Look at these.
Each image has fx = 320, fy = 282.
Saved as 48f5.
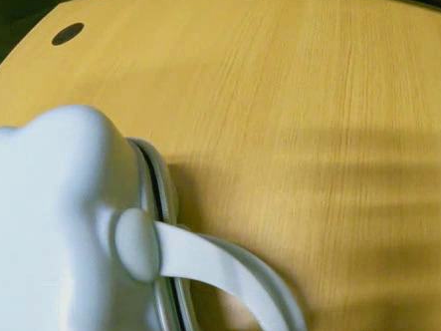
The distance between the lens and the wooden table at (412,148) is 0.254 metres.
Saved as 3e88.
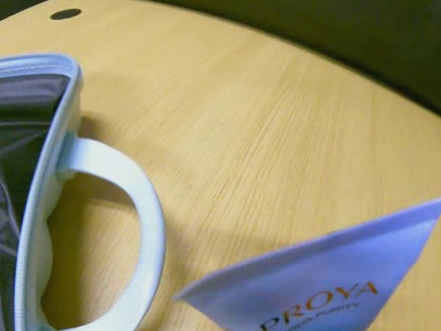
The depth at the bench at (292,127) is 0.331 metres.
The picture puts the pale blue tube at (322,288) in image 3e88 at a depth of 0.072 metres.
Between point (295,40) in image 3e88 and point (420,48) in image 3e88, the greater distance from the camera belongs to point (295,40) in image 3e88.
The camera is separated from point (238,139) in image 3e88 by 0.302 metres.
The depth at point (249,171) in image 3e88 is 0.275 metres.
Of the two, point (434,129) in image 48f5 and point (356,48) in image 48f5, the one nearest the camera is point (434,129) in image 48f5.
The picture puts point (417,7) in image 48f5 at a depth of 0.354 metres.
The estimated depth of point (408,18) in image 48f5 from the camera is 0.345 metres.
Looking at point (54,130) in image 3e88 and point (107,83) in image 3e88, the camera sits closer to point (54,130) in image 3e88.
